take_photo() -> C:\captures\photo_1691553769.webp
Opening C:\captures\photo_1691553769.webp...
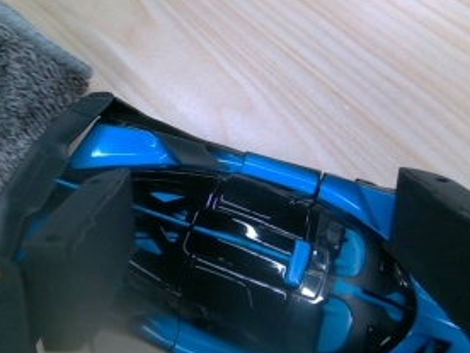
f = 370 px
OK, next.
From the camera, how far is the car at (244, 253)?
~93 mm
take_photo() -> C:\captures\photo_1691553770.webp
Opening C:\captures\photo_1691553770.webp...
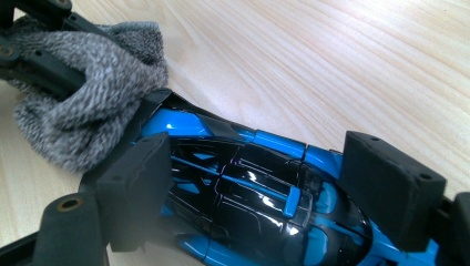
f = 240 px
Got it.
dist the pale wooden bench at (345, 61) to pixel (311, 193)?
~113 mm
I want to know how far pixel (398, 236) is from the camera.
~65 mm
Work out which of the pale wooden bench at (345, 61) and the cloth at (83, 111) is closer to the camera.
The cloth
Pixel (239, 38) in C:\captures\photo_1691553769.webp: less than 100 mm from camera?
No
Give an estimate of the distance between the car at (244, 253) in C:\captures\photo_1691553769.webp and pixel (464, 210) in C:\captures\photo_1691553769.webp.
~49 mm
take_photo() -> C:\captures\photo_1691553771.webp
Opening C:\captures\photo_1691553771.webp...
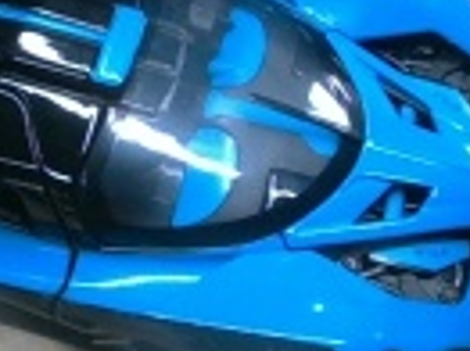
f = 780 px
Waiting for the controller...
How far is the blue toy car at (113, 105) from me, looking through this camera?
~93 mm
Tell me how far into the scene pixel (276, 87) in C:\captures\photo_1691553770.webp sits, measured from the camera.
~160 mm
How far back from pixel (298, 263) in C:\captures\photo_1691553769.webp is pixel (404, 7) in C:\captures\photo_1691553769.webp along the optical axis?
~80 mm
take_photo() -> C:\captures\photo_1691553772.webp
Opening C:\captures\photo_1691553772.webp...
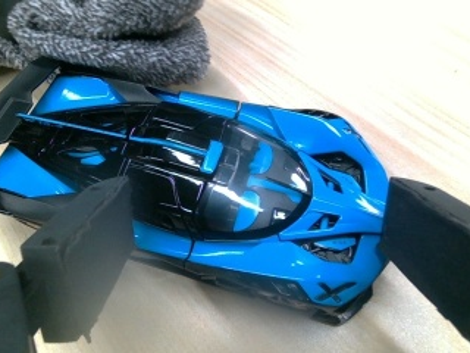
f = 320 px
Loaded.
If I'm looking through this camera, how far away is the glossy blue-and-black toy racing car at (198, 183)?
~89 mm
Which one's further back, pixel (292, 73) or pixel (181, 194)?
Pixel (292, 73)
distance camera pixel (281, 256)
~81 mm
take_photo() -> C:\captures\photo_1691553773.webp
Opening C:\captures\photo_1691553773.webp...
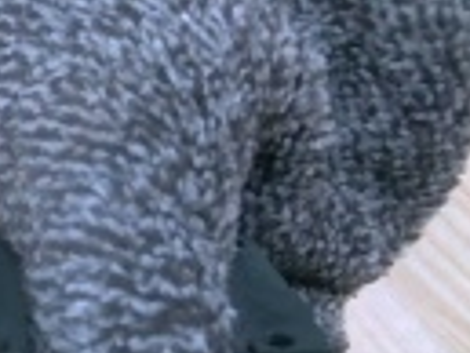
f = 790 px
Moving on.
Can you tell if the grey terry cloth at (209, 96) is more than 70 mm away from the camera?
Yes
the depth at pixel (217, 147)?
~94 mm
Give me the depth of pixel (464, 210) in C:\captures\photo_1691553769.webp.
~69 mm
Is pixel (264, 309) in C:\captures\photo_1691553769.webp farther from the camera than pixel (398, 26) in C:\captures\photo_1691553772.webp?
No
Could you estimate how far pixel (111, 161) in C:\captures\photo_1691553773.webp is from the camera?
~87 mm
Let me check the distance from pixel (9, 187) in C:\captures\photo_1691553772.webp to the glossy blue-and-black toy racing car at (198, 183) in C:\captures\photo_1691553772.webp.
~63 mm
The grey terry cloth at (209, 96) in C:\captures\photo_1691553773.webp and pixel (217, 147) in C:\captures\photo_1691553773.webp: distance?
~6 mm
